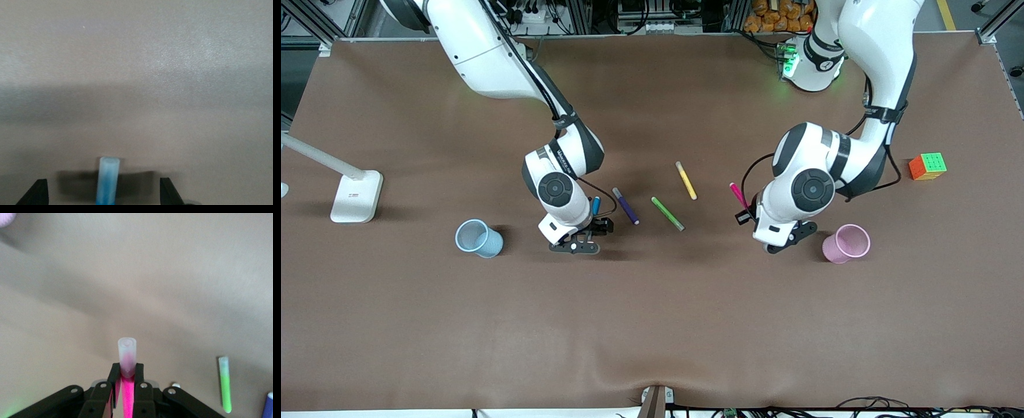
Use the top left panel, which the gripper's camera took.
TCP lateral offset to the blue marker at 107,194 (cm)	right: 0.3
